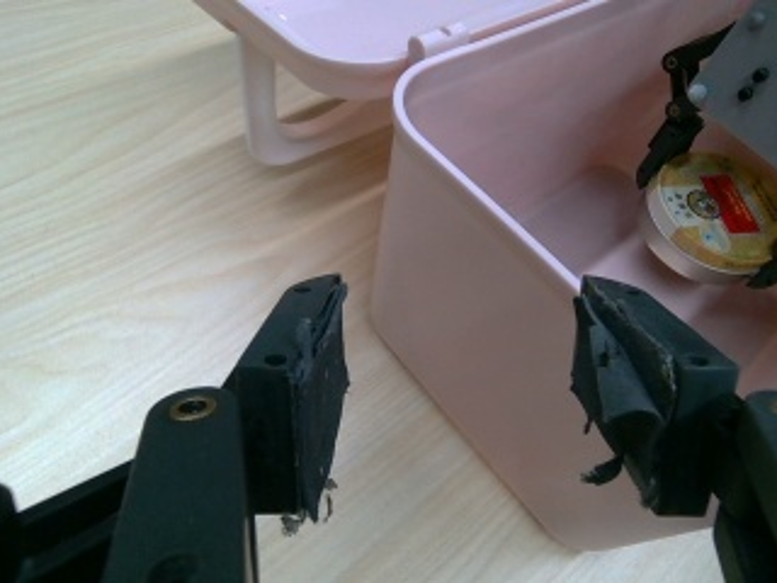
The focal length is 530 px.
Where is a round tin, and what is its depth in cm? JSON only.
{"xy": [715, 227], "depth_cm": 25.3}
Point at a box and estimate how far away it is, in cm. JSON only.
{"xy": [530, 110], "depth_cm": 23.0}
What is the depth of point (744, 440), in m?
0.07
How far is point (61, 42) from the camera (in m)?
0.32
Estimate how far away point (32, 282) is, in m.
0.24
